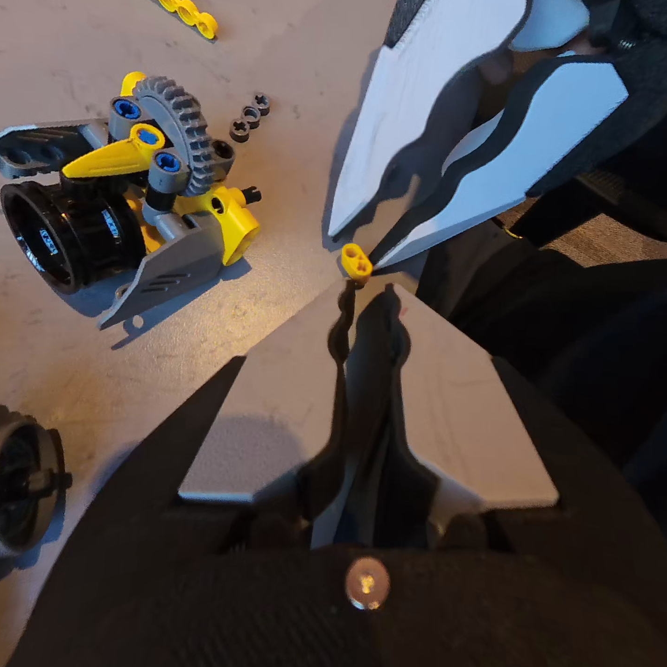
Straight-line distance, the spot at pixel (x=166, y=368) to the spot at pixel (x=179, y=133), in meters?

roughly 0.074 meters

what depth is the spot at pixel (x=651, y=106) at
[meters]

roughly 0.106 meters

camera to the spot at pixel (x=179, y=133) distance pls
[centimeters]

roughly 9.6 centimeters

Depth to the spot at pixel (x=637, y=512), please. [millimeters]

roughly 58 millimeters

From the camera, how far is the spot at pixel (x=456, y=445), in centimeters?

roughly 7.1 centimeters

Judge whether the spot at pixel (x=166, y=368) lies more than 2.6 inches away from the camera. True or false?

true

